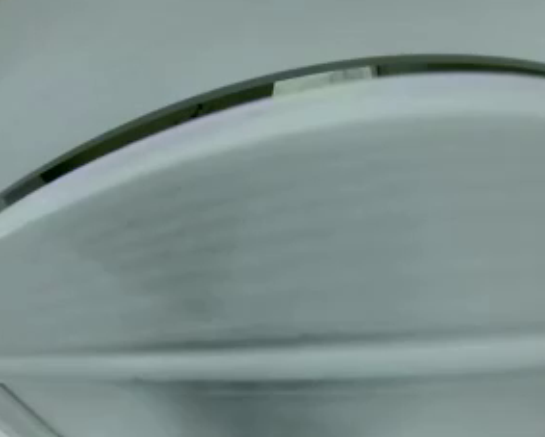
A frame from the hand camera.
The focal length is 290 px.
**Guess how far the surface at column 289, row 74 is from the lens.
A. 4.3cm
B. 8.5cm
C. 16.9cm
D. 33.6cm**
B

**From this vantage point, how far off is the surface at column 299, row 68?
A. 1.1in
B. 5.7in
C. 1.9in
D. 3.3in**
D

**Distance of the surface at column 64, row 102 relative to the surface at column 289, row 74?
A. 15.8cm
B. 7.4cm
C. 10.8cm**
B

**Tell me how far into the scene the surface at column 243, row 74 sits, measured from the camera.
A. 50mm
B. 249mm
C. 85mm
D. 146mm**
C

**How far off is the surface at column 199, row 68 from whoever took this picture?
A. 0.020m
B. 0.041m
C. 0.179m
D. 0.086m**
D

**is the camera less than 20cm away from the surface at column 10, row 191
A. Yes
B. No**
A

